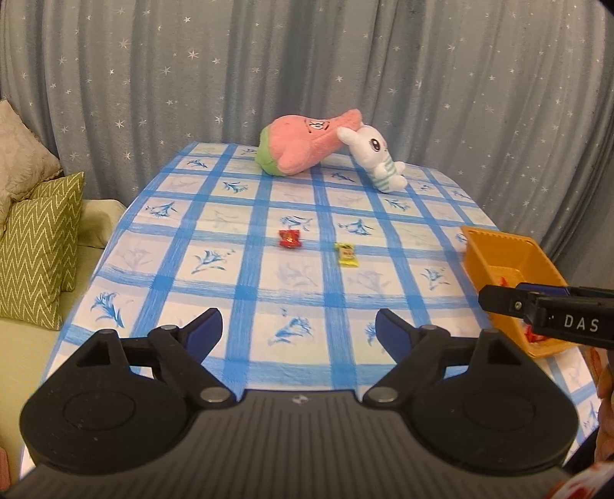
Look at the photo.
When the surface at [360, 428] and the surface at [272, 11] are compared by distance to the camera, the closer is the surface at [360, 428].
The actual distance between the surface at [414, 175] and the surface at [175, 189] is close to 628 mm.
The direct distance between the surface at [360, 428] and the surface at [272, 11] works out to 847 mm.
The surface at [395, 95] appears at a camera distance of 728 mm.
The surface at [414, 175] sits 760 mm from the camera.
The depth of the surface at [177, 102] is 726 mm.
